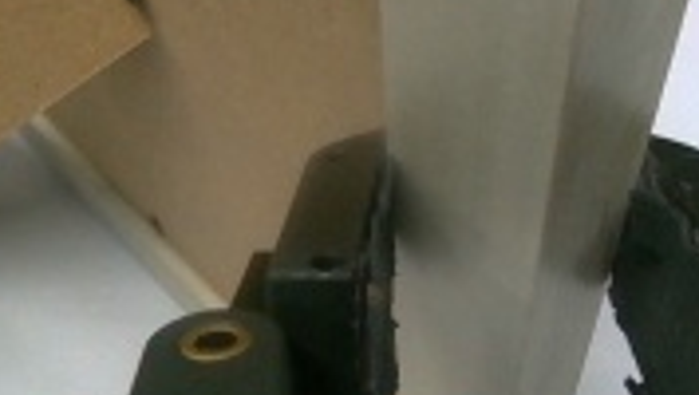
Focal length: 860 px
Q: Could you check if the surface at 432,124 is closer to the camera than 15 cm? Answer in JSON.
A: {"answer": true}
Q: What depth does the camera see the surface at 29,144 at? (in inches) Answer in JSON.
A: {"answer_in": 11.7}
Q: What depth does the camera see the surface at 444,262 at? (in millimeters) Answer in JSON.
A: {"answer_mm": 94}
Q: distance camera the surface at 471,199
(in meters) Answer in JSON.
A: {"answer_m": 0.084}
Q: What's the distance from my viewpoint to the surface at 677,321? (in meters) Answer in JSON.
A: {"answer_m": 0.082}
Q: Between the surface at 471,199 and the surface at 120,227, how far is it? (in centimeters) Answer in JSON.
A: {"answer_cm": 19.7}
